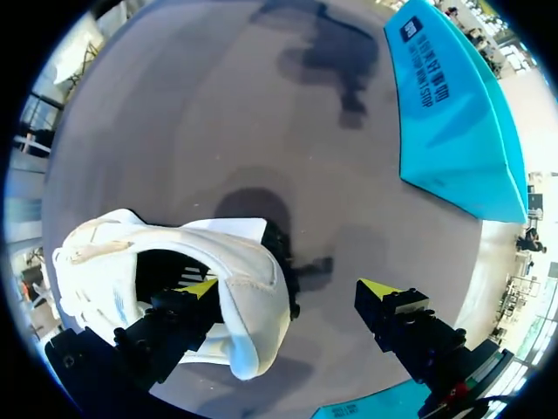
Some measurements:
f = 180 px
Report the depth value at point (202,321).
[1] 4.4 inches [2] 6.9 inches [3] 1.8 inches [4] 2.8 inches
4
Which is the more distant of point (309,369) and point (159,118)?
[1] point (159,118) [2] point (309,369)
2
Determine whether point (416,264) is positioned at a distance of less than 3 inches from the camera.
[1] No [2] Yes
1
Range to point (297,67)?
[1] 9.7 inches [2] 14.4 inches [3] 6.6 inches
3
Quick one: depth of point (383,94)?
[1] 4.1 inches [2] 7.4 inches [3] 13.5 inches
2
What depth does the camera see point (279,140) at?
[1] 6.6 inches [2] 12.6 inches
1
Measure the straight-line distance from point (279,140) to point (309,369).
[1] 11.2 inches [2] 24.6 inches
1
